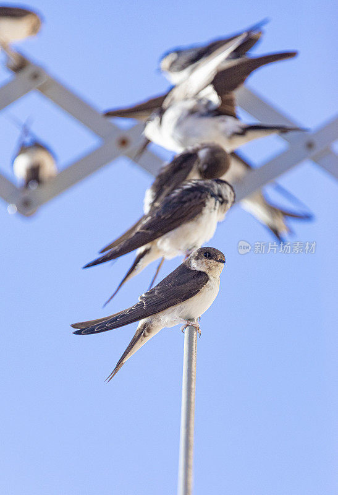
width of the perched swallow @ (167, 302) (cm)? No need to be exact. Number only.
Answer: 5
I need the length of the perched swallow @ (167, 302). Use cm. No need to be exact. Number only.
Answer: 12
What distance separates the perched swallow @ (167, 302) from the swallow @ (204, 109) (cm)? No need to be exact. Number only.
Answer: 29
How far from the camera would you say the swallow @ (204, 109) is (cm)? No need to be exact. Number only.
Answer: 89
